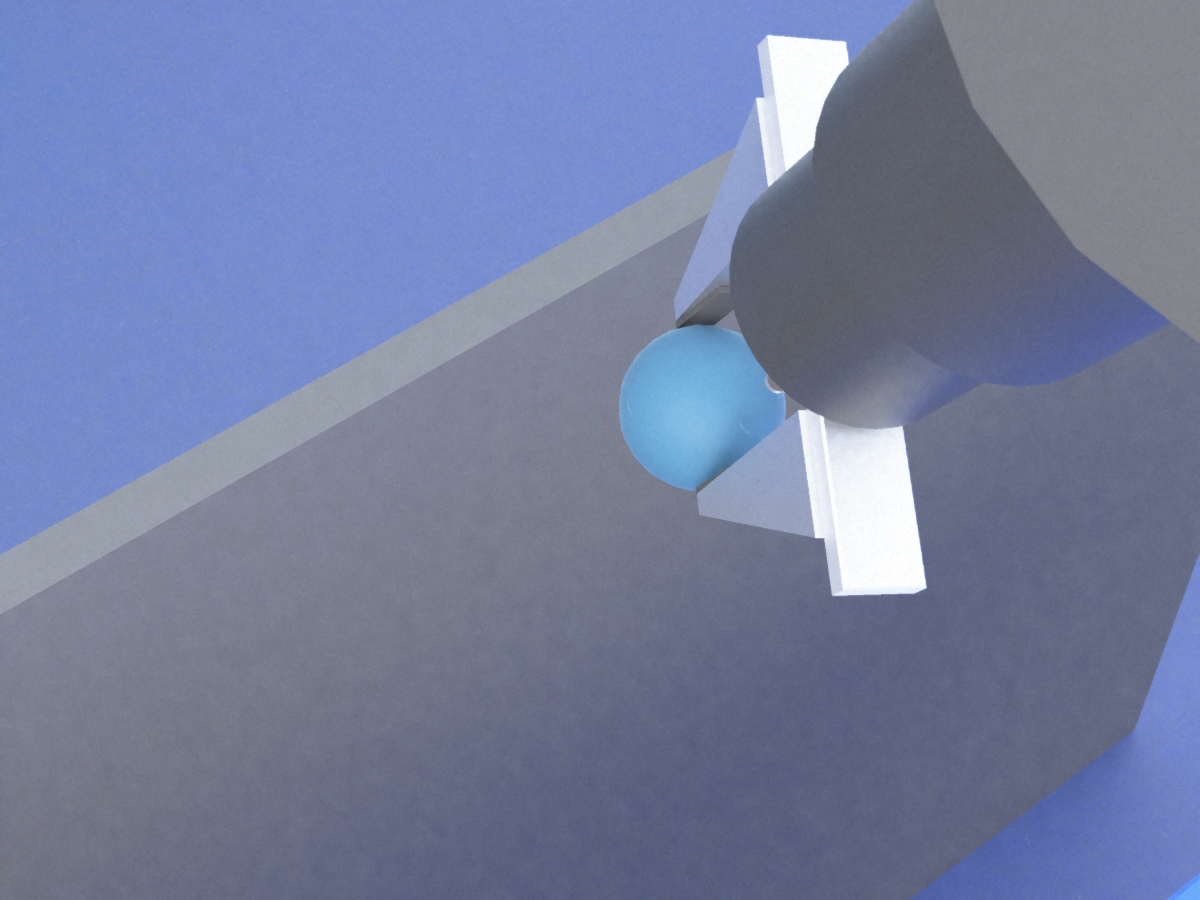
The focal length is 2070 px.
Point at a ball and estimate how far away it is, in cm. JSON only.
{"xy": [696, 404], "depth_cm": 47.7}
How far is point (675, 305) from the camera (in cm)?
50.0
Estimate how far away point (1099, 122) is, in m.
0.271
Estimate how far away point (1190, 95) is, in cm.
25.5
